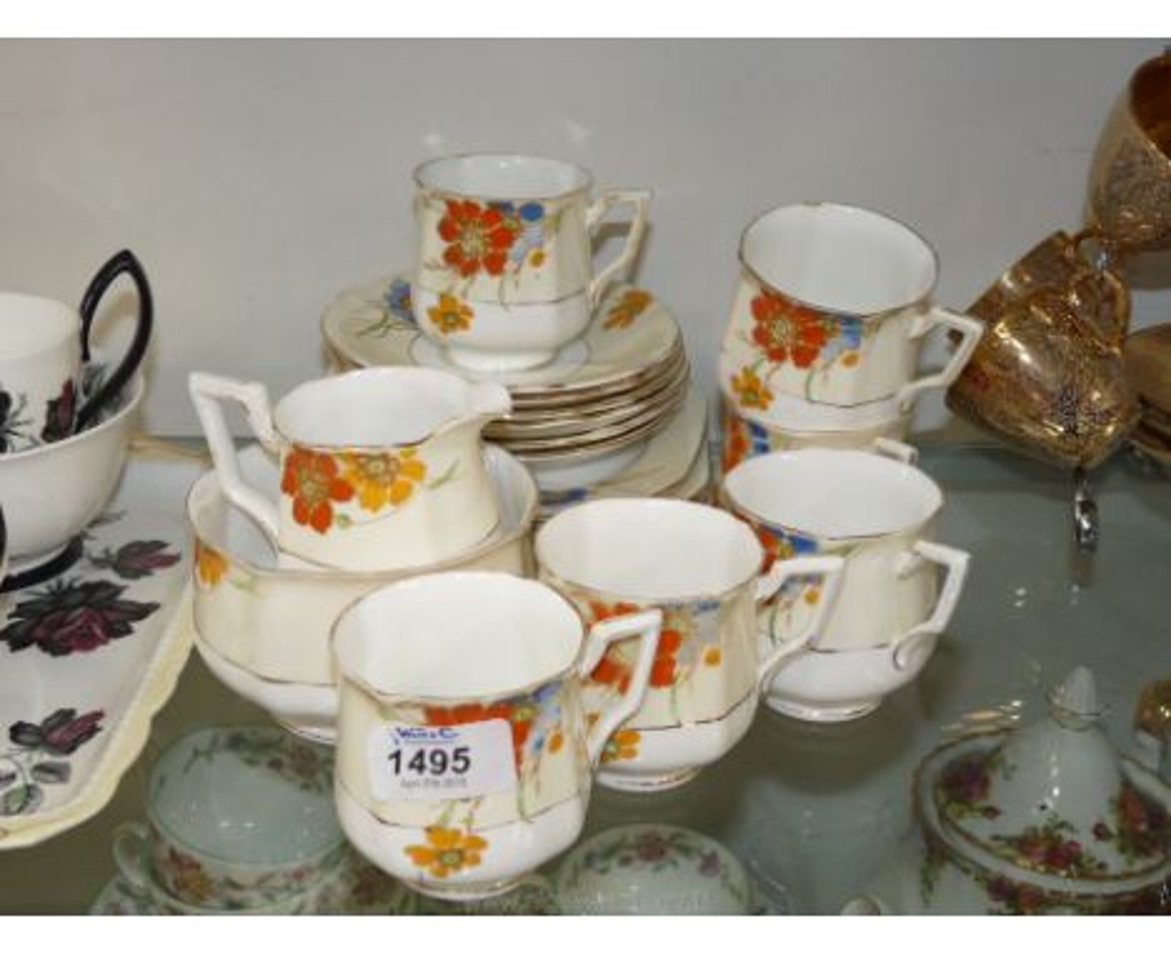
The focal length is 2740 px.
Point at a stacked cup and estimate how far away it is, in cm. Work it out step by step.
Position in the image: (831, 331)
Endpoints: (729, 469), (889, 218)
Size in pixels = √((889 − 729)² + (469 − 218)²) = 298 px
True size ≈ 10.4 cm
Distance from the camera = focal length × true size / size in pixels = 2740 × 10.4 / 298 = 95.6 cm
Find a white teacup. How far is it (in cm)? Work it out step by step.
Position in the image: (471, 727)
Endpoints: (414, 887), (524, 579)
Size in pixels = √((524 − 414)² + (887 − 579)²) = 327 px
True size ≈ 9.5 cm
Distance from the camera = focal length × true size / size in pixels = 2740 × 9.5 / 327 = 79.6 cm
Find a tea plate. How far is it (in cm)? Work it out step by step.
Position in the image: (569, 374)
Endpoints: (321, 329), (676, 351)
Size in pixels = √((676 − 321)² + (351 − 329)²) = 356 px
True size ≈ 12.8 cm
Distance from the camera = focal length × true size / size in pixels = 2740 × 12.8 / 356 = 98.5 cm
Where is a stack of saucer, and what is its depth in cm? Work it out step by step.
Position in the image: (566, 396)
Endpoints: (326, 316), (701, 441)
Size in pixels = √((701 − 326)² + (441 − 316)²) = 395 px
True size ≈ 14.0 cm
Distance from the camera = focal length × true size / size in pixels = 2740 × 14.0 / 395 = 97.1 cm
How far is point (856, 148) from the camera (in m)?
1.048
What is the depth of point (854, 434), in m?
0.956
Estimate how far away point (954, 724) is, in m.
0.918
